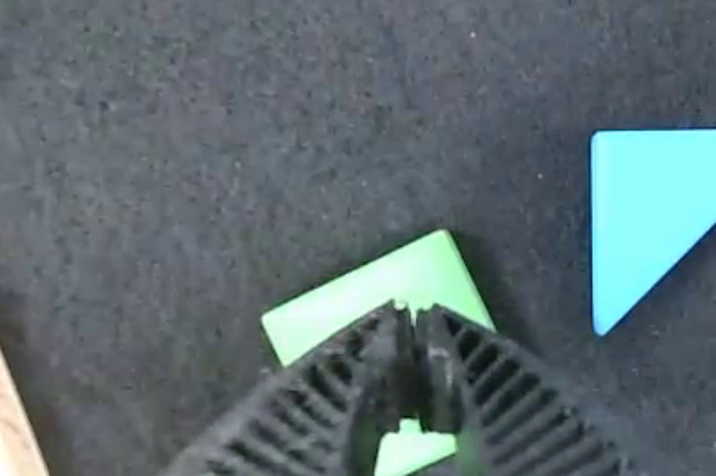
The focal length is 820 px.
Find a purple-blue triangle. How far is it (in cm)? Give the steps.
Pixel: (666, 186)
Endpoints: (600, 133), (702, 235)
Apparent span = sqrt((702 - 600)^2 + (235 - 133)^2) = 144 px
Physical span ≈ 2.4 cm
Distance from the camera = focal length * physical span / apparent span = 820 * 2.4 / 144 = 13.7 cm
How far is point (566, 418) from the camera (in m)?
0.100
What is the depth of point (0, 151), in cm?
15.4
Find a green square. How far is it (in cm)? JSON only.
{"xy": [424, 275], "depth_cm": 14.3}
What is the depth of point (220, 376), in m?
0.152
